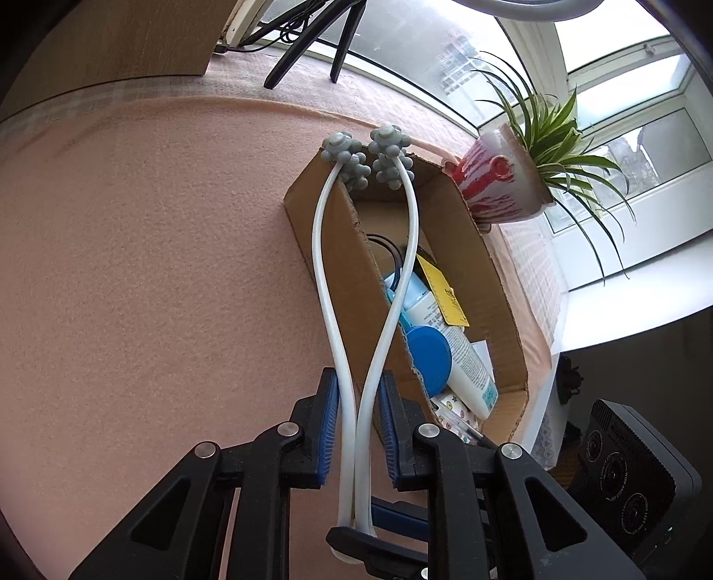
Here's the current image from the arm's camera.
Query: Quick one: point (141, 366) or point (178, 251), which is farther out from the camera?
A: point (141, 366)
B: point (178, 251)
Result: B
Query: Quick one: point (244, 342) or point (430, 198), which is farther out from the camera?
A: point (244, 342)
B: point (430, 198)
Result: B
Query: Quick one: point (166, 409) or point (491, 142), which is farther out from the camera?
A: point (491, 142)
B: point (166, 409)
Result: A
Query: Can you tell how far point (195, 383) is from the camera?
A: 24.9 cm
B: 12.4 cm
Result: B
